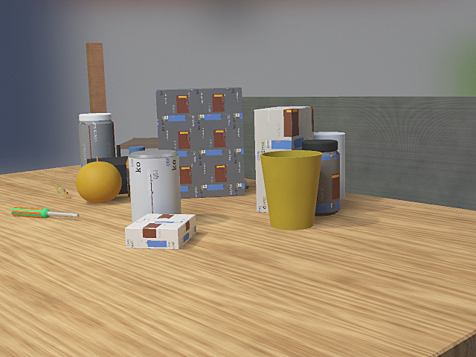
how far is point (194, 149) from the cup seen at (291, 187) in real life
31.6 centimeters.
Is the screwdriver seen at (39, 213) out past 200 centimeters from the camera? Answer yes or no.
No.
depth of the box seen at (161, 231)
79.4 centimeters.
